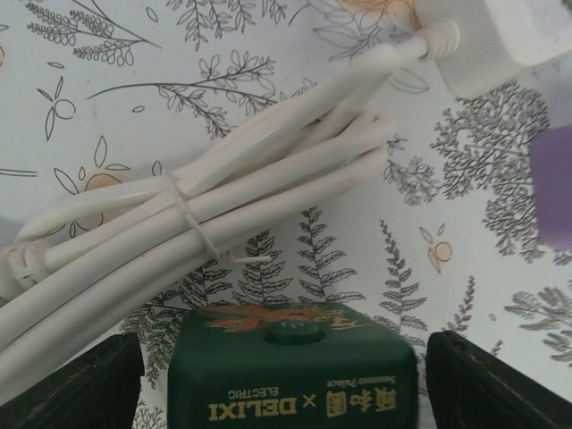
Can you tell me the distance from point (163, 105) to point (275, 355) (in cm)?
9.4

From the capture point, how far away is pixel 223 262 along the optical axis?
0.13m

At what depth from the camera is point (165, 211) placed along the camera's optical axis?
100 mm

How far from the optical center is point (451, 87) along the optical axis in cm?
15.3

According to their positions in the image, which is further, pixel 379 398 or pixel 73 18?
pixel 73 18

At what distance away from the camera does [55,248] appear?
101mm

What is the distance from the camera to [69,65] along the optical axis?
0.13 metres

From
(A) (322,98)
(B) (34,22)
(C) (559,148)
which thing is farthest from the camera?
(C) (559,148)

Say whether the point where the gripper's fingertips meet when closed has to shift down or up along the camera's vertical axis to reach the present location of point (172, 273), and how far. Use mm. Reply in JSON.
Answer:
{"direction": "up", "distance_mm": 18}

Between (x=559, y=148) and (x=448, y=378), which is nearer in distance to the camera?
(x=448, y=378)

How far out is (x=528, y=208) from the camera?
15.9 cm

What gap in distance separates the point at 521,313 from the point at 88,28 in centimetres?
19.3

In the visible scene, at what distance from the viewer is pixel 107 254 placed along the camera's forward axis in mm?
94

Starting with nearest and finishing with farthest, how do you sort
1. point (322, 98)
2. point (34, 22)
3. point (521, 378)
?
1. point (521, 378)
2. point (322, 98)
3. point (34, 22)

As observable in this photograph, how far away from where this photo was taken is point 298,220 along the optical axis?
14.0 centimetres

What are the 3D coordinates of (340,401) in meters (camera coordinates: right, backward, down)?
(0.011, -0.080, 0.039)

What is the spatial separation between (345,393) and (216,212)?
0.175 ft

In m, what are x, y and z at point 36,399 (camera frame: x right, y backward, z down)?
(-0.040, -0.061, 0.030)

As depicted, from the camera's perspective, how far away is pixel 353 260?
14.3 cm

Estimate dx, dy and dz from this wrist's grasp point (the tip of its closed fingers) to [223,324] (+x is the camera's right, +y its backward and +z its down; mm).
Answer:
(-15, -5, -5)

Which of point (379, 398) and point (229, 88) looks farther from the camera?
point (229, 88)

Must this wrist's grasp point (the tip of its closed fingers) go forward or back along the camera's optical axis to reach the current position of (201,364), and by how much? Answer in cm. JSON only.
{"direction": "back", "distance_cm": 1.9}

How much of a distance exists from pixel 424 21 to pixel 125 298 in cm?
14.3

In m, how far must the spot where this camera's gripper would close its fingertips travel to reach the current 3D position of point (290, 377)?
0.02

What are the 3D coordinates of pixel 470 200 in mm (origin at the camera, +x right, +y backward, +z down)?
(73, -154, -5)

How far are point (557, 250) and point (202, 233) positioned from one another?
0.480 ft
